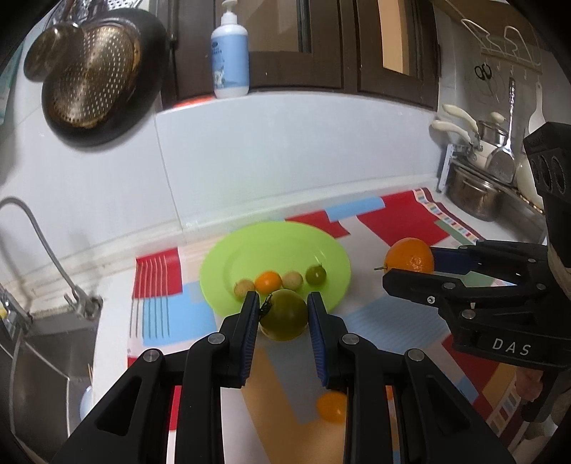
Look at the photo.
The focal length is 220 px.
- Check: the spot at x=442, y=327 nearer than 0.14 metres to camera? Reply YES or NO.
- NO.
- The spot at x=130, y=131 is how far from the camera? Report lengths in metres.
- Around 0.236 metres.
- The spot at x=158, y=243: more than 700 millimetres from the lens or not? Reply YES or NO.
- NO.
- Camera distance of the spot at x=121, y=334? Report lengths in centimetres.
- The depth is 23.0 centimetres.
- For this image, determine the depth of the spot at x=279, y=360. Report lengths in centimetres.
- About 21.6 centimetres from the camera.
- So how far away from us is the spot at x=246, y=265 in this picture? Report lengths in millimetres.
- Its depth is about 331 millimetres.
